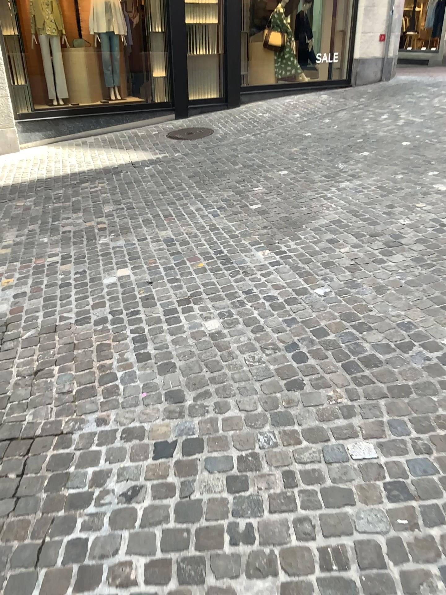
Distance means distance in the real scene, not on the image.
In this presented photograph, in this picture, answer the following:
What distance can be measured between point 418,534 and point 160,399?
1.18 m

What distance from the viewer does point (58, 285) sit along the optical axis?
350cm

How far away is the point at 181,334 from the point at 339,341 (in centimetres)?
85

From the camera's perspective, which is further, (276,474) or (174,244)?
(174,244)

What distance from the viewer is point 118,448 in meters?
2.02

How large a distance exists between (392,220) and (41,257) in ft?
9.19

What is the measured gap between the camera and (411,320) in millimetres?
2605

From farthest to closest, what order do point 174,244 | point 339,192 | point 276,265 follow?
point 339,192 > point 174,244 > point 276,265

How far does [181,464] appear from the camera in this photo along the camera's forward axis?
1.90 metres

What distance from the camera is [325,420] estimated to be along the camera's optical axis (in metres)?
2.03

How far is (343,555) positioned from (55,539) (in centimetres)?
94

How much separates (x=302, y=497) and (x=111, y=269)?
239 centimetres

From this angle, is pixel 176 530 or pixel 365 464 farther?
pixel 365 464

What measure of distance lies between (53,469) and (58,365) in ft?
2.46

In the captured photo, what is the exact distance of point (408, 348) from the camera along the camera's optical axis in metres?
2.40

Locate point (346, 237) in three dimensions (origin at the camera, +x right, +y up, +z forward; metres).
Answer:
(0.92, 0.40, 3.68)

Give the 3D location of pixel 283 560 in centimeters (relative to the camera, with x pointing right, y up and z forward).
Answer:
(19, -82, 150)

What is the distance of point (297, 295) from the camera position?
9.82 ft

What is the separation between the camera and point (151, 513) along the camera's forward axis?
171cm

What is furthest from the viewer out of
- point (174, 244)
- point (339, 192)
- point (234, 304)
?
point (339, 192)

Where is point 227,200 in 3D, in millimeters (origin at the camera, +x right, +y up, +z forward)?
(54, 874, 4758)

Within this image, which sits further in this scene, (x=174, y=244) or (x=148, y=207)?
(x=148, y=207)

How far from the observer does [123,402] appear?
89.9 inches
